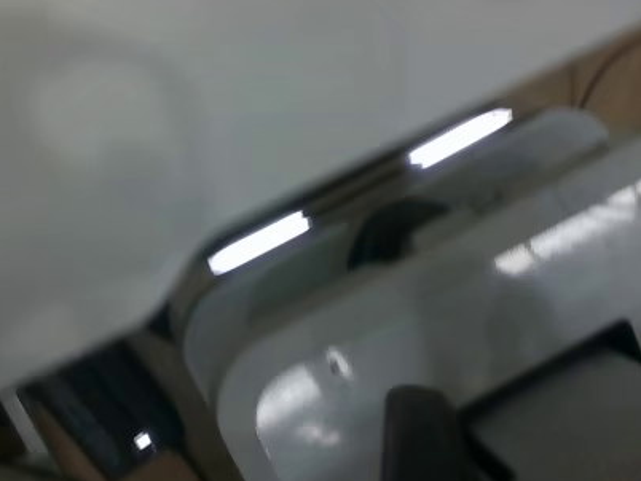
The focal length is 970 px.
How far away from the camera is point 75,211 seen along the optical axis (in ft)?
1.478

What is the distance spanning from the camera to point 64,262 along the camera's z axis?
0.454m

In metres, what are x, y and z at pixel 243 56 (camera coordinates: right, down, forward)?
(-0.036, -0.087, 0.458)

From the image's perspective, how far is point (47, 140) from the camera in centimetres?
44.0

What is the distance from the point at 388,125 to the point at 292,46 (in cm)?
6.2

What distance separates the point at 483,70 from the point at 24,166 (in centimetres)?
22.9

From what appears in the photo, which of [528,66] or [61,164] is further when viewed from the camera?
[528,66]

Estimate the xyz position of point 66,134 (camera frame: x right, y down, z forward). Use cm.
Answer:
(-11.7, -4.9, 44.2)

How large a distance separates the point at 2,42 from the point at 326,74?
0.151 metres

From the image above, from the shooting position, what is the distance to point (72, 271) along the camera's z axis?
45.6 centimetres

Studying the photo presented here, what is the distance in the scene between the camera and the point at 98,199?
45.3 centimetres

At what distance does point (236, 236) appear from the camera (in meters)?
0.474

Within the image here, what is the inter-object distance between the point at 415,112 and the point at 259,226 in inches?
3.81

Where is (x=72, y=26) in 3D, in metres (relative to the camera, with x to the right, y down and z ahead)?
(-0.111, -0.096, 0.433)

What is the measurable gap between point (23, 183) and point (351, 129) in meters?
0.159

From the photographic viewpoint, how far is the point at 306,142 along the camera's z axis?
476 millimetres

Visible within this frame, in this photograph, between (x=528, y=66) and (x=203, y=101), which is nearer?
(x=203, y=101)

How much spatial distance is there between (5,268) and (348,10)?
0.203m

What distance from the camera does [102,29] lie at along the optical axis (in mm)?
438

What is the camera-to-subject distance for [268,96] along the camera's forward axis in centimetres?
46.6
